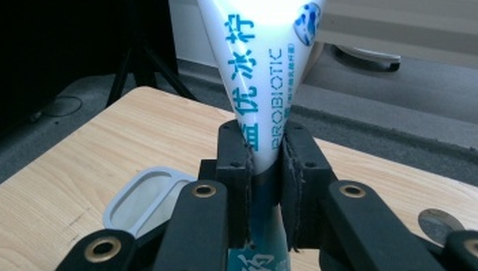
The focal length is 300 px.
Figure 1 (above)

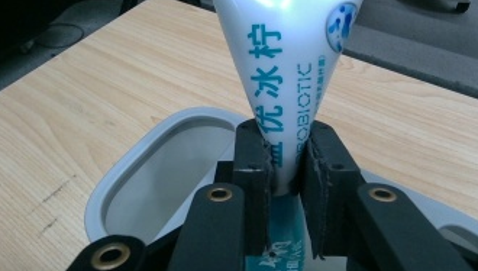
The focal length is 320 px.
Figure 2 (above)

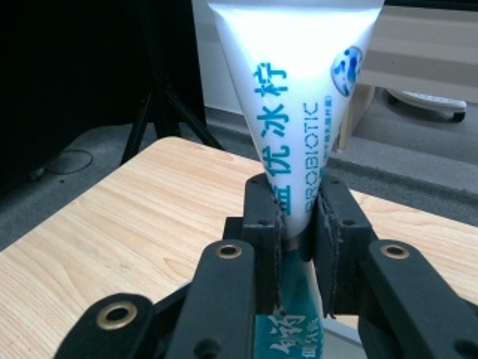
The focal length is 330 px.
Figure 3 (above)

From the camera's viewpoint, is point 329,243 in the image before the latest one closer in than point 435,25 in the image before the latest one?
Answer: yes
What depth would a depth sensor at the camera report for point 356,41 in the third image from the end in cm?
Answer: approx. 127.1 centimeters
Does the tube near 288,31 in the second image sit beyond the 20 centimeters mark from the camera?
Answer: no
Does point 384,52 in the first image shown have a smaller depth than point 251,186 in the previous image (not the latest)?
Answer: no
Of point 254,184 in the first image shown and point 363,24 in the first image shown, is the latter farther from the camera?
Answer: yes
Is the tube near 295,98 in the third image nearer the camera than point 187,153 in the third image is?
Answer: yes
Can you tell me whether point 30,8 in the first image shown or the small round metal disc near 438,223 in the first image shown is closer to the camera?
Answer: the small round metal disc near 438,223 in the first image shown
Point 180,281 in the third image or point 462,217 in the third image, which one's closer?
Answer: point 180,281 in the third image
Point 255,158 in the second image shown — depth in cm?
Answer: approx. 8.0 centimeters
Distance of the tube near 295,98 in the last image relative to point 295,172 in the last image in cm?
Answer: approx. 2.0 centimeters
